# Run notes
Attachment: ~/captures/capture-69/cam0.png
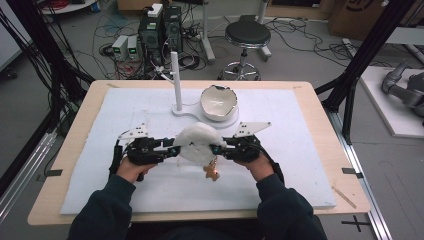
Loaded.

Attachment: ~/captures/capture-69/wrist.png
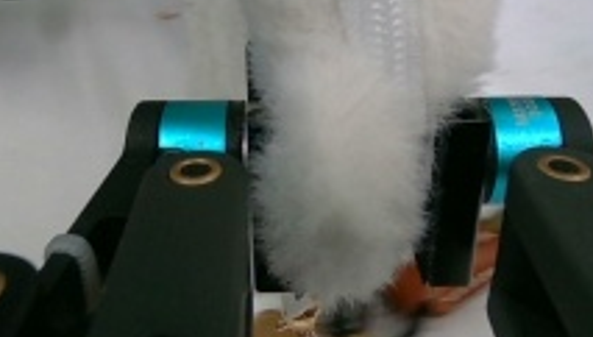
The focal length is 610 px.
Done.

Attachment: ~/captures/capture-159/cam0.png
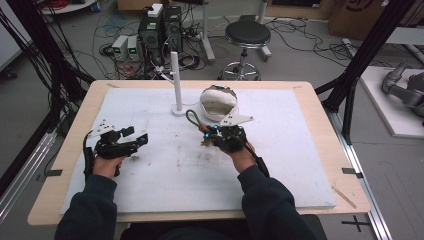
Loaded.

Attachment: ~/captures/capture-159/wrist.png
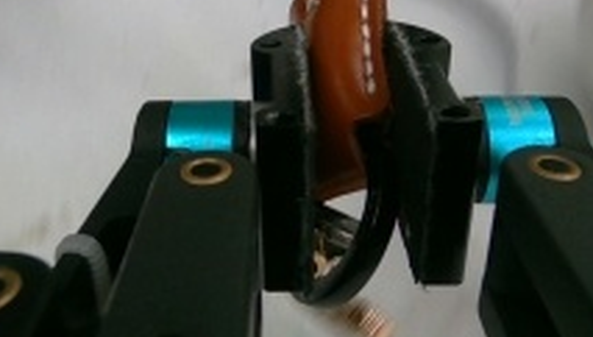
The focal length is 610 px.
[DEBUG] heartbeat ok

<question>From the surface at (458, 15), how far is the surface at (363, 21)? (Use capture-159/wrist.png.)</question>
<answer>approximately 6.2 in</answer>
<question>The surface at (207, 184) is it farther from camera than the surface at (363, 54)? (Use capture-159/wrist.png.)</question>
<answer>no</answer>
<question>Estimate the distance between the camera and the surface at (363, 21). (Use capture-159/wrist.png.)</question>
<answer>approximately 4.4 in</answer>
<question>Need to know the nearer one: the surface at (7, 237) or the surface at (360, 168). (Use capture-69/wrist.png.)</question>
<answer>the surface at (360, 168)</answer>
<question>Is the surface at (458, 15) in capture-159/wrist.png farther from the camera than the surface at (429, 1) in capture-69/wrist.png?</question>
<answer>yes</answer>
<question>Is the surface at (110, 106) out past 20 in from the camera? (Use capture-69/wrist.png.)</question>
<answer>no</answer>
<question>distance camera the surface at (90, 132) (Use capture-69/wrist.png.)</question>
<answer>approximately 10.1 in</answer>
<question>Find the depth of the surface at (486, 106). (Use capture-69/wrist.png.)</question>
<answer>approximately 3.7 in</answer>
